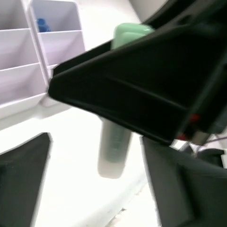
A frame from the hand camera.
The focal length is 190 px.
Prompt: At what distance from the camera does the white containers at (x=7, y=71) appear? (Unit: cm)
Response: 27.3 cm.

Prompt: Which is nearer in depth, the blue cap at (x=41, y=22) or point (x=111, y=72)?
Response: Point (x=111, y=72).

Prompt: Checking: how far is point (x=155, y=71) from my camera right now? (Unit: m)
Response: 0.098 m.

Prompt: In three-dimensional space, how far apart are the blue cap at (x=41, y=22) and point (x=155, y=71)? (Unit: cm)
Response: 27.9 cm.

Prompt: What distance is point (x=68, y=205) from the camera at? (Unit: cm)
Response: 34.4 cm.

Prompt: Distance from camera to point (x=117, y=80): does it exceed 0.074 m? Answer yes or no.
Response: Yes.

